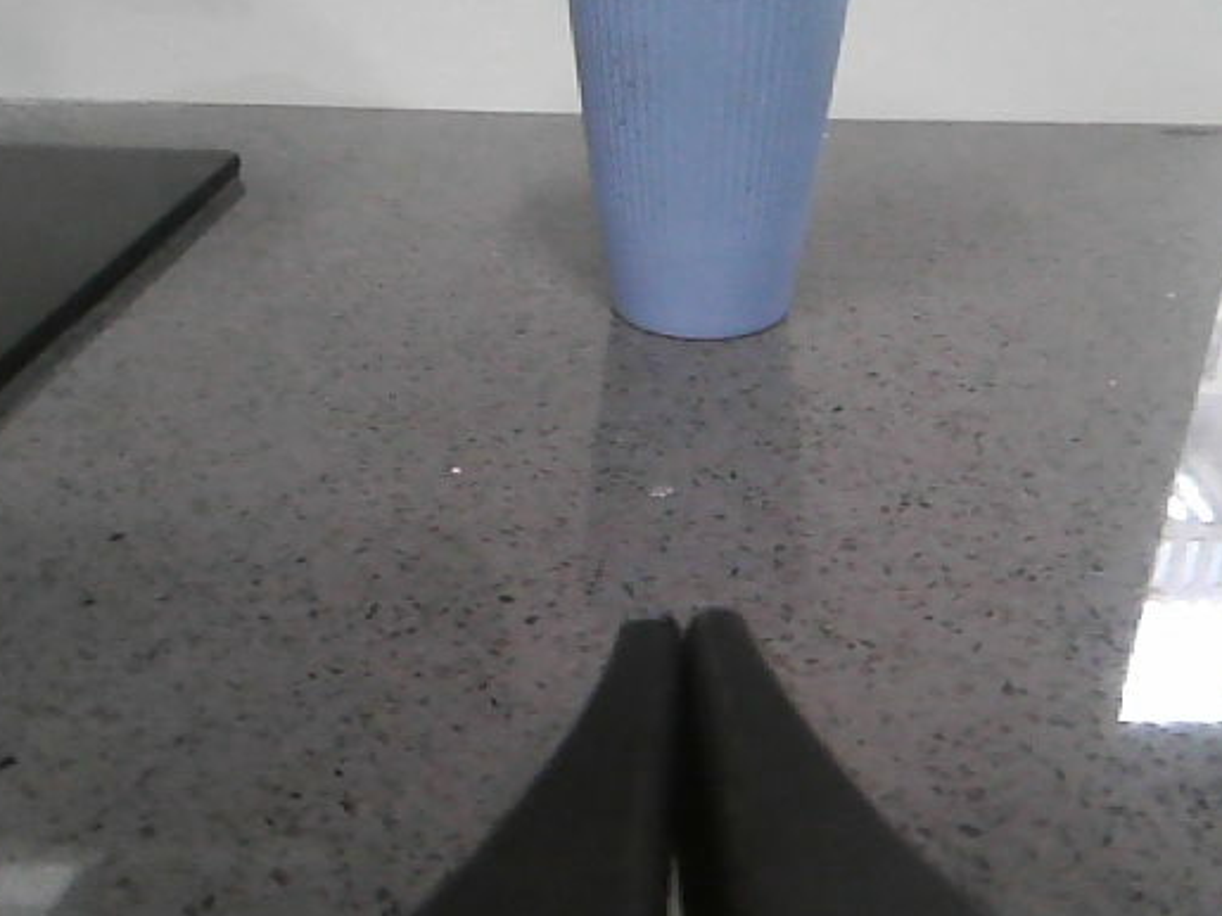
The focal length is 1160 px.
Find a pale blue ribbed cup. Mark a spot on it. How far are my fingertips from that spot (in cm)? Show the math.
Where the fingertips would meet: pixel (701, 701), depth ≈ 11.7 cm
Pale blue ribbed cup: pixel (705, 126), depth ≈ 29.9 cm
Ahead = object depth − fingertip depth = 29.9 − 11.7 = 18.2 cm
Right of the fingertips ≈ 0.2 cm
Down from the fingertips ≈ -9.8 cm
Distance = √(ahead² + right² + down²) = √(18.2² + 0.2² + (-9.8)²) = 20.7 cm
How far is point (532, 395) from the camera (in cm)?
30.9
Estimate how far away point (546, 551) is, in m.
0.248
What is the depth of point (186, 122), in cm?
52.3
